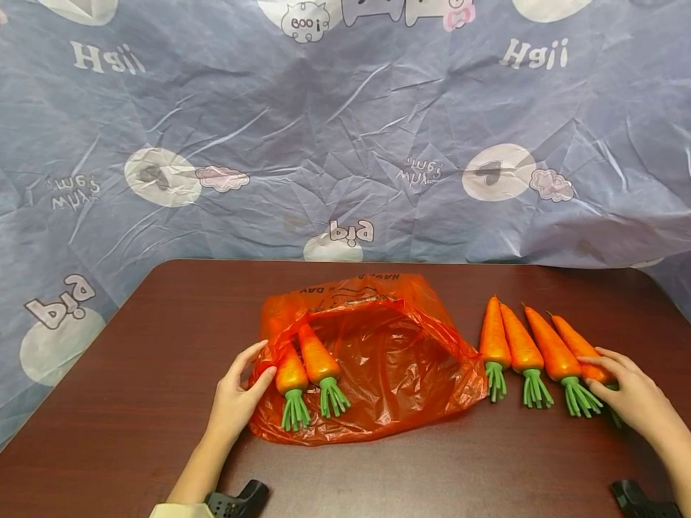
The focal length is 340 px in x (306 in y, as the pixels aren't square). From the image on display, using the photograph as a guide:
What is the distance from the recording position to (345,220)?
71.5 centimetres

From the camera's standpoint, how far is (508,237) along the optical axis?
2.255 feet

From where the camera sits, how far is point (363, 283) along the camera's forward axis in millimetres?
574

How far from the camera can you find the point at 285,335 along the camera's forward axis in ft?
1.549

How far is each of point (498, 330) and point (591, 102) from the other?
0.408 metres

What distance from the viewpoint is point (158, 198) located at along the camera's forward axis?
2.272 ft

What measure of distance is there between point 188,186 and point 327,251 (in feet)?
1.030

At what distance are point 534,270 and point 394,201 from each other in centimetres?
34.2

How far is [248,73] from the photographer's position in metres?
0.488

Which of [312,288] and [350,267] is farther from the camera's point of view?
[350,267]

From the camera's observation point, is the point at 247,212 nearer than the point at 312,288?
No

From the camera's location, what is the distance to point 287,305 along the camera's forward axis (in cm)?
55.5

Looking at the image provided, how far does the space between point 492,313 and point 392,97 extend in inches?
16.52

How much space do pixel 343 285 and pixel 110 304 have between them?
452 mm

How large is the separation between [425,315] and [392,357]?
107 millimetres

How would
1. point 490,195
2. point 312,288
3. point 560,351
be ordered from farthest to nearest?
point 490,195 → point 312,288 → point 560,351

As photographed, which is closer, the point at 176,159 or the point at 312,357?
the point at 312,357

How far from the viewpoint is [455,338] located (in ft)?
1.451

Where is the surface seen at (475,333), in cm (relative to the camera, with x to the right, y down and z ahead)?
(21.9, 14.1, 56.0)

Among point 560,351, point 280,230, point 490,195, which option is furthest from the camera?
point 280,230

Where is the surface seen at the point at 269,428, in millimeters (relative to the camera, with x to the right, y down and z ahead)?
(-98, 248, 454)

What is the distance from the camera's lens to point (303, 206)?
2.281ft

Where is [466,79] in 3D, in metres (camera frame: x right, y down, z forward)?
(0.186, -0.308, 0.514)
